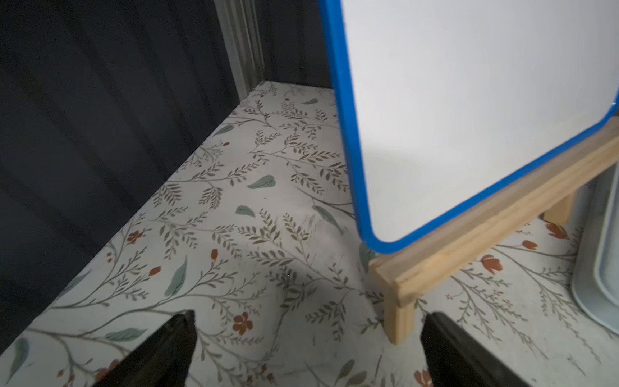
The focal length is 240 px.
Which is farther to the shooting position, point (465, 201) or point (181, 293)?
point (181, 293)

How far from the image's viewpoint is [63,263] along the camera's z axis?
0.768 feet

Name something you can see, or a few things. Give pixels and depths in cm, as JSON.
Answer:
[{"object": "wooden easel", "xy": [483, 233], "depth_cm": 12.1}, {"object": "whiteboard", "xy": [483, 83], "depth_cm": 10.9}]

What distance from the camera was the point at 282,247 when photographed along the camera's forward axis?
0.715ft

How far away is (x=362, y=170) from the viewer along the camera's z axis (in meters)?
0.10

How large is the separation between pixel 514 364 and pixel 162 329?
0.678 ft

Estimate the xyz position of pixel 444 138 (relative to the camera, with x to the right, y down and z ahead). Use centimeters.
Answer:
(6.1, -2.3, 11.0)

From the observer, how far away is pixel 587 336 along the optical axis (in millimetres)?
168

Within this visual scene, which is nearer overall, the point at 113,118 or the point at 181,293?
the point at 181,293

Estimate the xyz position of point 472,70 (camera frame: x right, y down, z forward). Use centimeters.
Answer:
(6.9, -4.9, 10.3)

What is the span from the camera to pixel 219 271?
0.21m

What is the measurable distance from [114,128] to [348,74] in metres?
0.29

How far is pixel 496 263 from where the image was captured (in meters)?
0.20

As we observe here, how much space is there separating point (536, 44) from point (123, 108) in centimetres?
34.5

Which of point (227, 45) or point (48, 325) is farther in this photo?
point (227, 45)

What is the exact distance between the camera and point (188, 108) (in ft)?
1.14

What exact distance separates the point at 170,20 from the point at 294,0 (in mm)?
179

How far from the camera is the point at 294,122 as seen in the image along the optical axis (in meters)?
0.34
